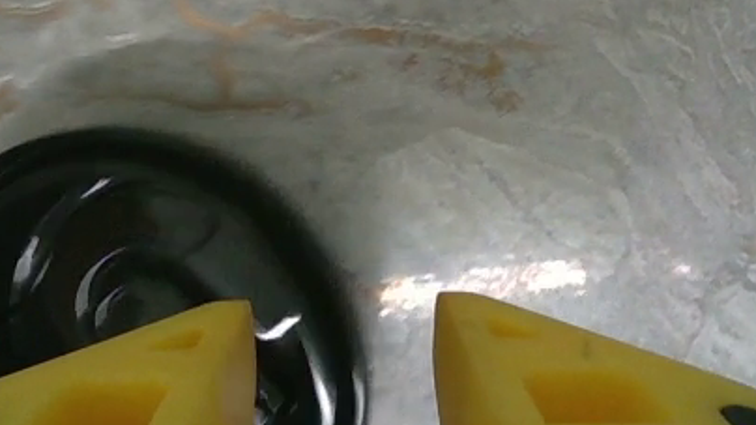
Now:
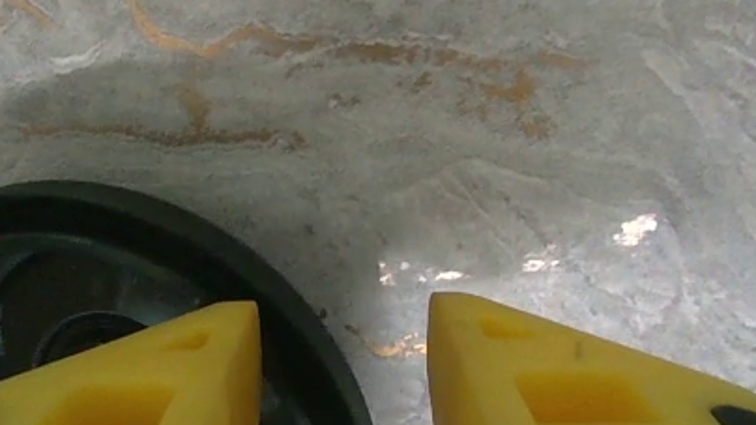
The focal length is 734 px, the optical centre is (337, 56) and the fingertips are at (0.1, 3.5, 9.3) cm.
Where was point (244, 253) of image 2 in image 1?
[258, 206]
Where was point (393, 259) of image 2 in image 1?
[385, 213]
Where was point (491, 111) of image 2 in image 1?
[467, 87]
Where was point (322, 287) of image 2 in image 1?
[323, 237]
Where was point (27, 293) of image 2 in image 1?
[75, 237]
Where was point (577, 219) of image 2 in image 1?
[540, 182]
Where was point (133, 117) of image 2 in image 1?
[171, 86]
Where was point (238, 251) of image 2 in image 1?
[253, 204]
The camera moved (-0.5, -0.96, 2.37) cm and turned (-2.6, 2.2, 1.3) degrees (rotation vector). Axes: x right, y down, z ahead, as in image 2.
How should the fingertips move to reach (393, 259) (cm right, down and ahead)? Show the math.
Same point in image 1: (385, 213)
Lens distortion: small
Corrected for the turn = (385, 213) rotated by (2.6, -2.2, -1.3) degrees = (360, 177)
Parallax in y = 177 - 259 = -82 px
Pixels from centre = 177 - 56 = 121 px
Depth = (focal length * move down - pixels from centre * move ahead) / parallax = (734 * (-0.96) - 121 * 2.37) / (-82) = (-704.64 - 286.77) / (-82) = -991.41 / (-82) = 12.1 cm
Right of the camera = (x - centre x) * depth / focal length = (393 - 337) * 12.1 / 734 = 0.9 cm
Down from the camera = (y - centre y) * depth / focal length = (259 - 56) * 12.1 / 734 = 3.3 cm
From the fingertips = (right, down, depth) - fingertips = (0.9, 3.3, 12.1) - (0.1, 3.5, 9.3) = (0.8, -0.2, 2.8) cm
Would the fingertips close on that exact spot? no
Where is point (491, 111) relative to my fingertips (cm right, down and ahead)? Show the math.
Same point in image 1: (467, 87)
Lens distortion: small
Corrected for the turn = (467, 87) rotated by (2.6, -2.2, -1.3) degrees = (438, 51)
Parallax in y = 51 - 111 = -60 px
Pixels from centre = 51 - 56 = -5 px
Depth = (focal length * move down - pixels from centre * move ahead) / parallax = (734 * (-0.96) - (-5) * 2.37) / (-60) = (-704.64 - (-11.85)) / (-60) = -692.79 / (-60) = 11.5 cm
Right of the camera = (x - centre x) * depth / focal length = (491 - 337) * 11.5 / 734 = 2.4 cm
Down from the camera = (y - centre y) * depth / focal length = (111 - 56) * 11.5 / 734 = 0.9 cm
From the fingertips = (right, down, depth) - fingertips = (2.4, 0.9, 11.5) - (0.1, 3.5, 9.3) = (2.3, -2.6, 2.2) cm
Would the fingertips close on that exact spot? no
